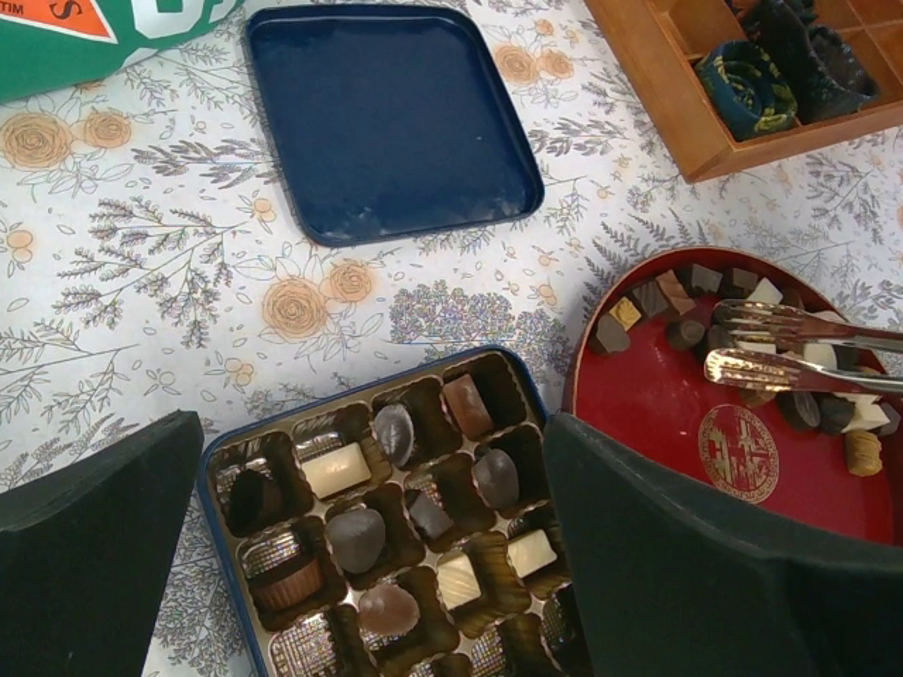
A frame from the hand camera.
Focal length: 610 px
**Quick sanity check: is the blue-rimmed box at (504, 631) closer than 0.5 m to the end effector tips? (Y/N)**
Y

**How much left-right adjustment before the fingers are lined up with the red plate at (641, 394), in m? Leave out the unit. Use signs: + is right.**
+0.182

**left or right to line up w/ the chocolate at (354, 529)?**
left

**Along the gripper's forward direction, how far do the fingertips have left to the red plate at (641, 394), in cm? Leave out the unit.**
16.1

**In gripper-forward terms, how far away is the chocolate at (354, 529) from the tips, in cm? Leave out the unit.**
4.6

